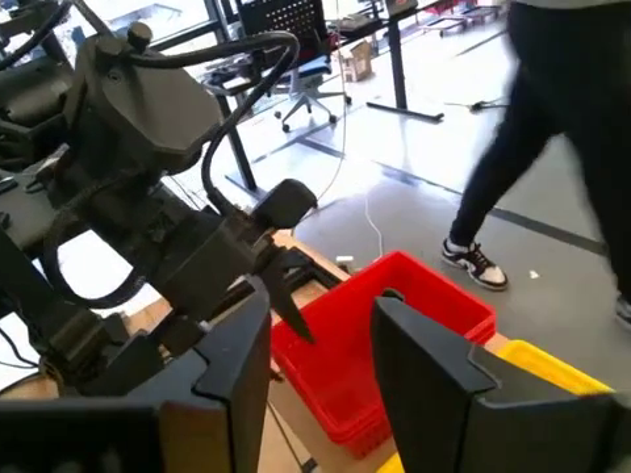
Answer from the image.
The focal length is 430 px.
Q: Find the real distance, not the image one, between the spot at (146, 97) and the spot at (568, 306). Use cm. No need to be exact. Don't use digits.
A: one hundred seventy-nine centimetres
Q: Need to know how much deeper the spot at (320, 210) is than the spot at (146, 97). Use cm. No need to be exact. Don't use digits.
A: two hundred thirty-one centimetres
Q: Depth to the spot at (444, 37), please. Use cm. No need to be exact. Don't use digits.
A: four hundred seventy-one centimetres
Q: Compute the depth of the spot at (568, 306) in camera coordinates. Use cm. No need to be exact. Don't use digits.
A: one hundred sixty-six centimetres
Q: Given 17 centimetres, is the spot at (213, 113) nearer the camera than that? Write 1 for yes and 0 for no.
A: 0
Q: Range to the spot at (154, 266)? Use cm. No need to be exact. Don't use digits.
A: twenty-nine centimetres
